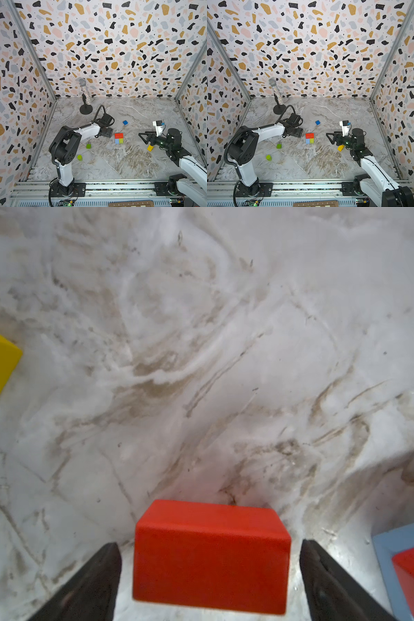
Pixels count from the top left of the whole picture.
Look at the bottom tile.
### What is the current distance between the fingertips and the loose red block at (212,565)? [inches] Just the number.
0.1

